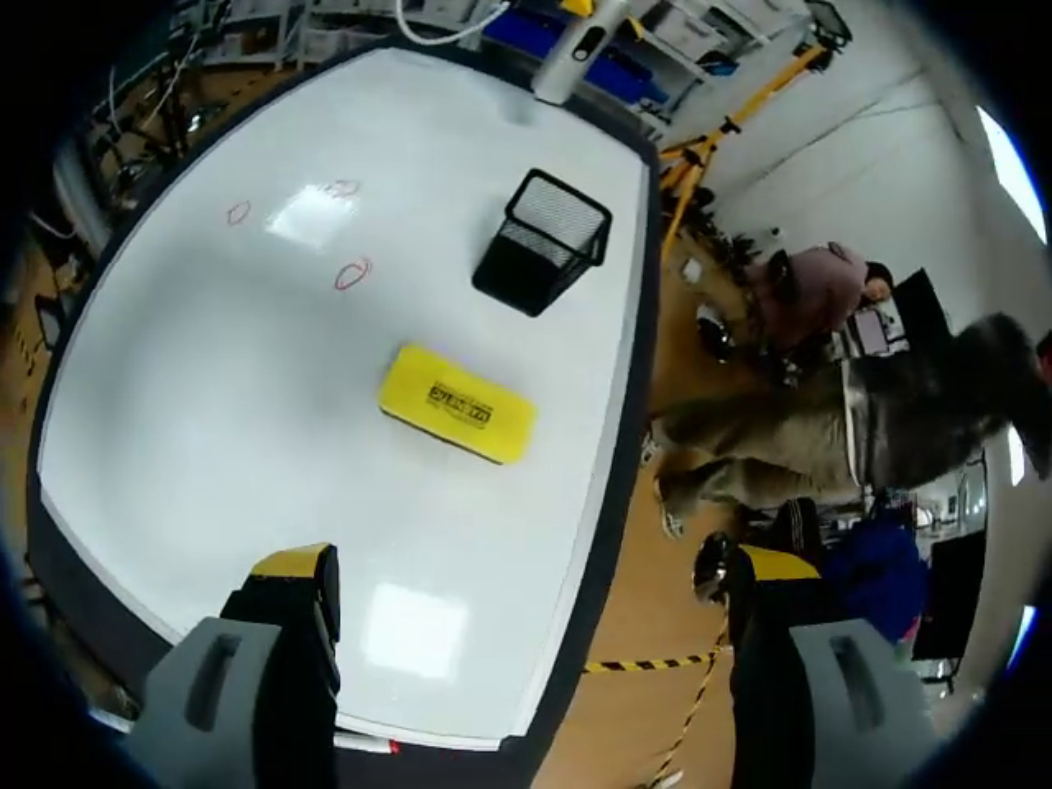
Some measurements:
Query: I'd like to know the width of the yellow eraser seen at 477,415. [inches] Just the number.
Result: 1.9
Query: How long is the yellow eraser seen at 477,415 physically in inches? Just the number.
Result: 4.4
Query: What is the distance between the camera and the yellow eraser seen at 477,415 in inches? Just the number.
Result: 9.5
